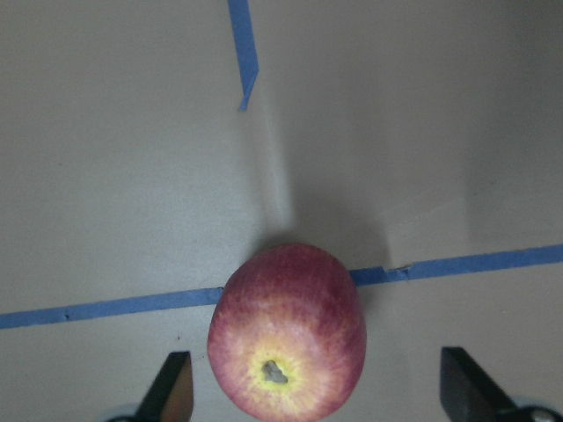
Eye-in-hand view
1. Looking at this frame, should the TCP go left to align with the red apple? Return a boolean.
True
